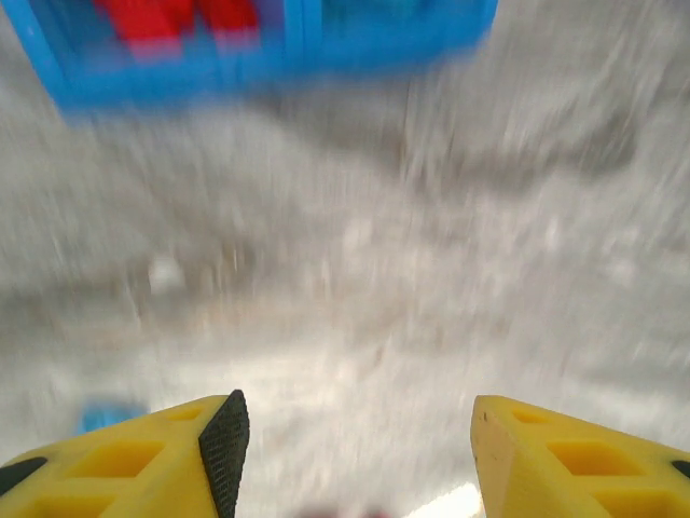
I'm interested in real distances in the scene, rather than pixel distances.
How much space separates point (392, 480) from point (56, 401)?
0.208 m

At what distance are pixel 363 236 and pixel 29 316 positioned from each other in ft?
0.707

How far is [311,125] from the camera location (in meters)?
0.325

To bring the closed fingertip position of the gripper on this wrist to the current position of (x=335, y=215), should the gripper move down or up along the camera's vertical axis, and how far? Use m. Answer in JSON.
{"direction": "up", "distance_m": 0.067}

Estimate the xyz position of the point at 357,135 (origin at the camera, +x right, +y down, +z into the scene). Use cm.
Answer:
(0.6, -9.8, 33.4)

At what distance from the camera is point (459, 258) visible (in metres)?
0.327

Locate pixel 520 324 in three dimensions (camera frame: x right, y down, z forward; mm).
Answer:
(131, 50, 325)

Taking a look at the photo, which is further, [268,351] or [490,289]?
[490,289]

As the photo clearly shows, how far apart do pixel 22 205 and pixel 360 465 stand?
269 mm

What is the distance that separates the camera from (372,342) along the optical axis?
0.961 feet

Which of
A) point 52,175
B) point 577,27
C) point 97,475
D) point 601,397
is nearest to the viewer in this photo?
point 97,475

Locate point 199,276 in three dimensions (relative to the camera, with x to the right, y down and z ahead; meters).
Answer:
(-0.098, 0.011, 0.276)

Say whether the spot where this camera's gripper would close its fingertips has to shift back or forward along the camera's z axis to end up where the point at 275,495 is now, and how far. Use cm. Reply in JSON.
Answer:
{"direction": "forward", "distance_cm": 16.1}

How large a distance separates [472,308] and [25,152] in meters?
0.323

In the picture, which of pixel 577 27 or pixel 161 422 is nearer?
pixel 161 422

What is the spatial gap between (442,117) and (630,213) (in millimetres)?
195

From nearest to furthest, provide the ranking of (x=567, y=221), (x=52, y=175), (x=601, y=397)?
(x=52, y=175) < (x=601, y=397) < (x=567, y=221)

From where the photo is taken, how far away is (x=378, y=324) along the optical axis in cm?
29.8

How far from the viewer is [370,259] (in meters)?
0.309

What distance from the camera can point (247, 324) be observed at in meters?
0.276

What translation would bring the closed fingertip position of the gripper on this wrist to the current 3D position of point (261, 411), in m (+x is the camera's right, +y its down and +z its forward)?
(-0.057, 0.060, 0.171)

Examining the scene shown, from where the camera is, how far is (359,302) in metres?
0.298

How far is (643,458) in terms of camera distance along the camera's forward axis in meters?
0.062

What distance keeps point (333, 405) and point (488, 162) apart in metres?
0.234

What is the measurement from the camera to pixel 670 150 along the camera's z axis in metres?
0.417

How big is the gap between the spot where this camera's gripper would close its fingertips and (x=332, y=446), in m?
0.195
